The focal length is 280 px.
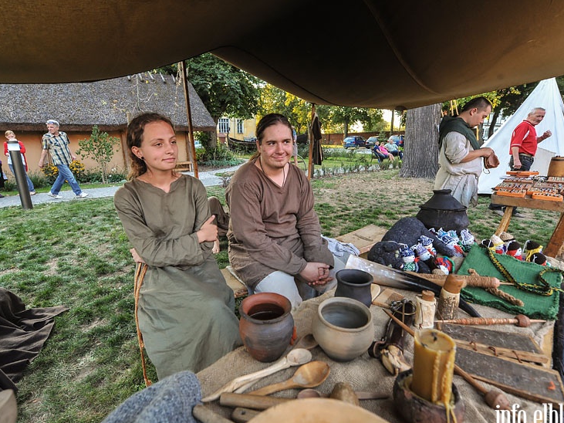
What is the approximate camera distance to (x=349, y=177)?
436 inches

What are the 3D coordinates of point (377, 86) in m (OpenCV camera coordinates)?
(0.97, -1.27, 2.91)

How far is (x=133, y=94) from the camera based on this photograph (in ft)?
43.1

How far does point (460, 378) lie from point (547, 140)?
957 centimetres

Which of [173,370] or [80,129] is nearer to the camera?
[173,370]

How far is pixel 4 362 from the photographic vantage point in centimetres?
206

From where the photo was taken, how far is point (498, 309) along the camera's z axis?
1.66 meters

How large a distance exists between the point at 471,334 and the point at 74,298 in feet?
12.2

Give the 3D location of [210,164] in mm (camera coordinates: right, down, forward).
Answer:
(-4100, -2635, 15654)

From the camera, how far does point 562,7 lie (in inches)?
63.6

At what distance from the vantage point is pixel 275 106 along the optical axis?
894 inches

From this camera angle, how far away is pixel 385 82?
2807 millimetres

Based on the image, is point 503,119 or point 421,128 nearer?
point 421,128

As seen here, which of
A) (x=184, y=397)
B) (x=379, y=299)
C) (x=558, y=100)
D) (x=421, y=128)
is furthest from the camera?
(x=421, y=128)

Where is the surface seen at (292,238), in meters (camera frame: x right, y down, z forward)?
(0.09, 0.24, 2.41)

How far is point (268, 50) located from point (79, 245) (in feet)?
14.2

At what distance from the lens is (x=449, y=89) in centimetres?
282

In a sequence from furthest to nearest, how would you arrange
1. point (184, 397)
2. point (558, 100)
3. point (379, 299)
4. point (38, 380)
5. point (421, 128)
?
point (421, 128), point (558, 100), point (38, 380), point (379, 299), point (184, 397)

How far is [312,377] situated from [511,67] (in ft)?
8.53

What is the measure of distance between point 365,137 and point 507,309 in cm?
3595

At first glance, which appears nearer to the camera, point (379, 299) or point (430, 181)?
point (379, 299)

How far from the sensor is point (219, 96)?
16307 mm

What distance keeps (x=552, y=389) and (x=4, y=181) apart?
1263 centimetres
